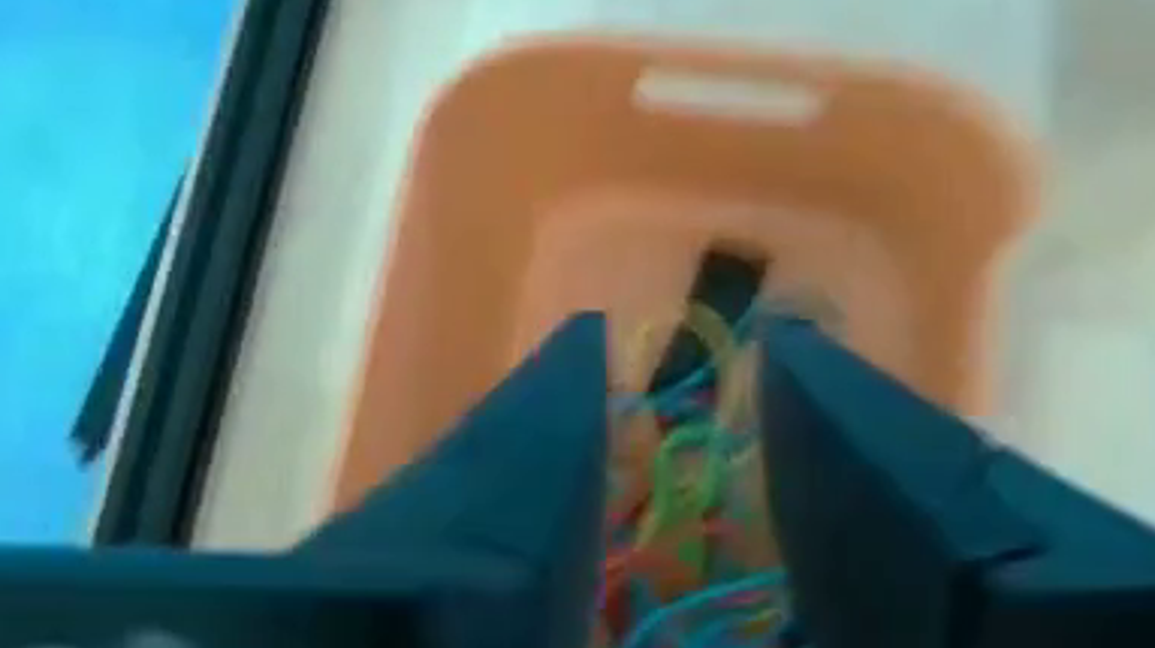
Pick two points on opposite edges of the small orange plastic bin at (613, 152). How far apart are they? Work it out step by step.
Actual size ~ 14.8 cm
Opposite edges: (383, 282), (1033, 186)
Size in the image = sqrt((1033 - 383)**2 + (282 - 186)**2) = 657 px
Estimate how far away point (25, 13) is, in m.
1.369
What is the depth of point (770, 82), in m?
0.235
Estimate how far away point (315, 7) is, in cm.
34.2
